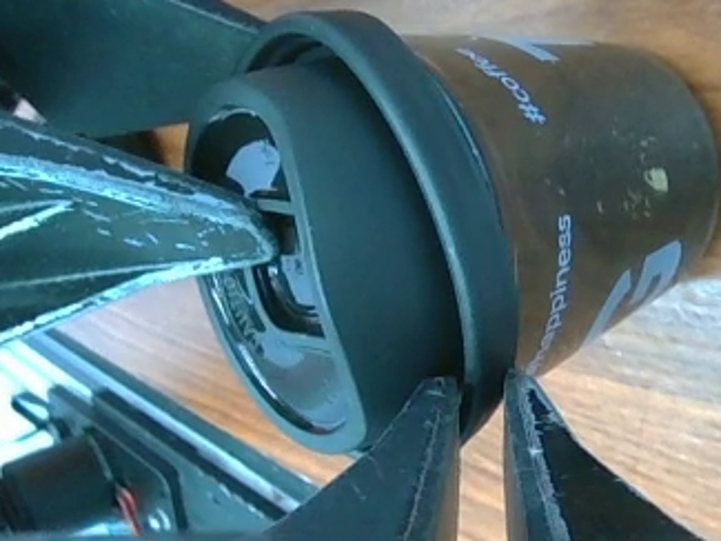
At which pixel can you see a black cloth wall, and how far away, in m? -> I can't answer that: there isn't a black cloth wall in the photo.
Which of the surface at (424,448) and the printed cup wall @ (617,216) is at the greater distance from the camera? Reply in plain English. -> Between the surface at (424,448) and the printed cup wall @ (617,216), the object deeper in the scene is the printed cup wall @ (617,216).
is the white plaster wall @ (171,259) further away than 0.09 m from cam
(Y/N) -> I can't answer that: there isn't a white plaster wall in the photo.
